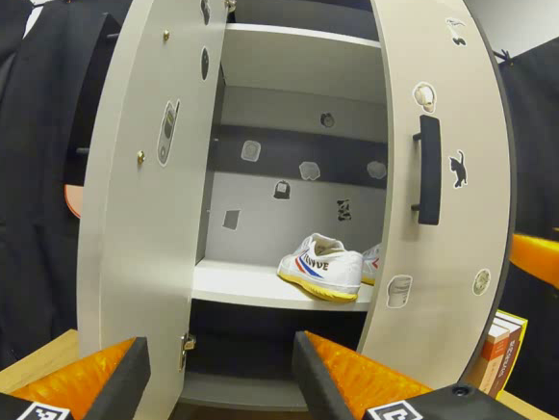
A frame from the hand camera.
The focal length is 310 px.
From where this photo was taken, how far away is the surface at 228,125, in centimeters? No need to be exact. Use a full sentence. In this image, the depth of the surface at 228,125 is roughly 65 cm.
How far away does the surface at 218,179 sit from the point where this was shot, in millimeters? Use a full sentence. The surface at 218,179 lies at roughly 664 mm from the camera.
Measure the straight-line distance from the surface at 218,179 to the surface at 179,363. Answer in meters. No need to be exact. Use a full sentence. Measured in 3D, the distance from the surface at 218,179 to the surface at 179,363 is 0.44 m.
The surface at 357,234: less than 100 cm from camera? Yes
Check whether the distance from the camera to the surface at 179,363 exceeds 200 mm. Yes
